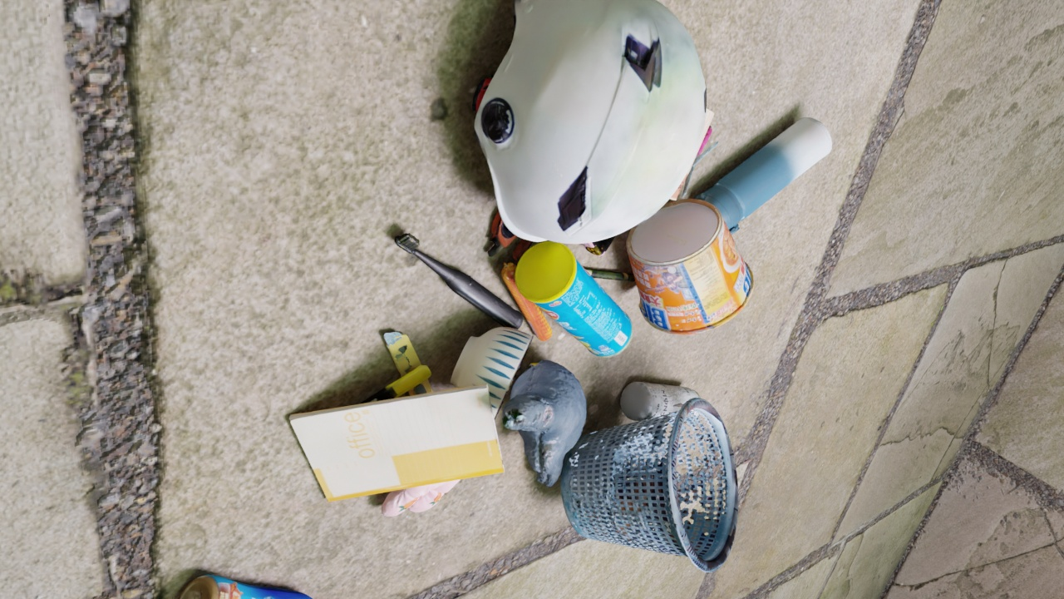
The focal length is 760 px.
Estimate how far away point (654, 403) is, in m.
1.143
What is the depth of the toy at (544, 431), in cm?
94.3
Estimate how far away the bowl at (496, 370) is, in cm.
86.9
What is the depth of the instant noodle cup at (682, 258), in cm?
96.0
